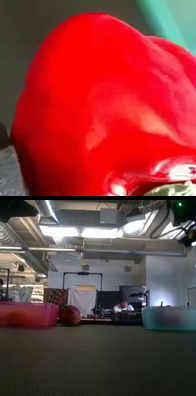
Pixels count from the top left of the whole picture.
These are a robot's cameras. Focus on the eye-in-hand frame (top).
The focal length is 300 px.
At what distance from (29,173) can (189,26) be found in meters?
0.202

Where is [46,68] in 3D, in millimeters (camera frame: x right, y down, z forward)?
(-14, -8, 87)

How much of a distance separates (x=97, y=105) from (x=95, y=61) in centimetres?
1.2

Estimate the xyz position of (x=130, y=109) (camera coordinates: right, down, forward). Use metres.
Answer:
(0.009, 0.003, 0.077)

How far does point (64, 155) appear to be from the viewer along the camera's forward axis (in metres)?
0.078

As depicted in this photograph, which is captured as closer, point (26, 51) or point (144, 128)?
point (144, 128)

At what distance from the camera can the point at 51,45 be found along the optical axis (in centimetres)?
9.0

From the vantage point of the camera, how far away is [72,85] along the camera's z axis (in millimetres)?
81

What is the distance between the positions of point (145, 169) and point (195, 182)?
0.69 inches

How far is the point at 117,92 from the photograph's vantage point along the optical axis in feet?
0.258

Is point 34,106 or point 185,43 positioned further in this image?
point 185,43

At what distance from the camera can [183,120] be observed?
0.254 ft

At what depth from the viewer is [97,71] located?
0.266 ft

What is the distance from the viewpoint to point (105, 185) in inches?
2.97

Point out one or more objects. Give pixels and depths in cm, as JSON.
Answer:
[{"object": "bright red pepper", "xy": [131, 121], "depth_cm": 7.6}]

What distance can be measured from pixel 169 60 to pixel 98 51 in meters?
0.022

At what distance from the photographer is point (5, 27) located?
0.232 meters
